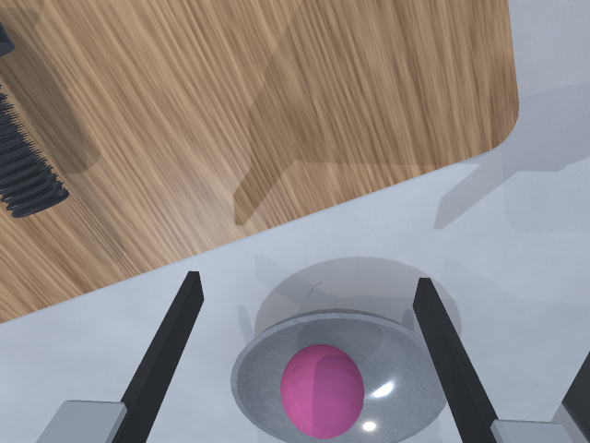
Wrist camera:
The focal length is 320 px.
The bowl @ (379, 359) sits 17.3 cm from the camera.
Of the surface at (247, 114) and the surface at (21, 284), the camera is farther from the surface at (21, 284).
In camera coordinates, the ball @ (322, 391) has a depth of 13.7 cm.
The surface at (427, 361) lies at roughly 15.5 cm from the camera.
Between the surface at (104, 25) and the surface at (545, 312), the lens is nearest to the surface at (104, 25).
